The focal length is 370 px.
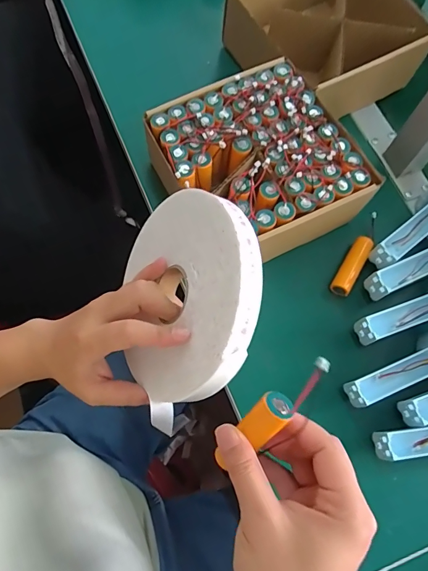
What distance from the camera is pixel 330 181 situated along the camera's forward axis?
1.354 ft

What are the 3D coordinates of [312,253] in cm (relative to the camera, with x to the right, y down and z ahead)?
(11.5, -3.4, 46.2)

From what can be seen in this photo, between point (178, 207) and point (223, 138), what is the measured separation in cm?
15.4

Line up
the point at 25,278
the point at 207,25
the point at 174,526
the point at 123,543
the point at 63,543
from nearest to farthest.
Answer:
1. the point at 63,543
2. the point at 123,543
3. the point at 174,526
4. the point at 25,278
5. the point at 207,25

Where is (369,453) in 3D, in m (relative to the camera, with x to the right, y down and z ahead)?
(0.163, 0.180, 0.386)

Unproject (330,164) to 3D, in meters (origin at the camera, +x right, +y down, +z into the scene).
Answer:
(0.120, -0.122, 0.418)

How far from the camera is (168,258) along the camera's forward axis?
30.3cm

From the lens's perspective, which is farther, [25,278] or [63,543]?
[25,278]

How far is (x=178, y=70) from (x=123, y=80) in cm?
10.3

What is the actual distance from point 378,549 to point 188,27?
80.3cm

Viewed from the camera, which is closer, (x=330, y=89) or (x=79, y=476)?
(x=79, y=476)

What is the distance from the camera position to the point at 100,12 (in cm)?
65.3

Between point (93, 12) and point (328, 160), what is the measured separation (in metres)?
0.49

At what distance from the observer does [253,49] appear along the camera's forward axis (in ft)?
1.78

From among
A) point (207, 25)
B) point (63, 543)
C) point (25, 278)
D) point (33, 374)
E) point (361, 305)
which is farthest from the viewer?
point (207, 25)

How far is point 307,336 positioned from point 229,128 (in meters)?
0.25

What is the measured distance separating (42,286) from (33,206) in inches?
5.31

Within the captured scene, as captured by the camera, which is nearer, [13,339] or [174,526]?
[13,339]

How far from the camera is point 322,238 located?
1.540 ft

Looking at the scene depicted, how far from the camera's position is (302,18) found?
49.8 centimetres

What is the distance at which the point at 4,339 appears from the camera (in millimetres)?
336

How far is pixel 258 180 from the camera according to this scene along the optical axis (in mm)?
395

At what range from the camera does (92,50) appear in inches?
26.84
